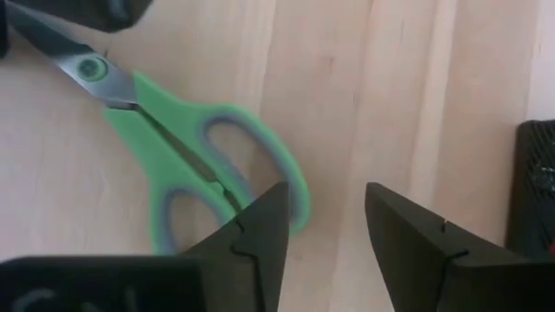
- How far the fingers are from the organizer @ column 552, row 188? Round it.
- 11 centimetres
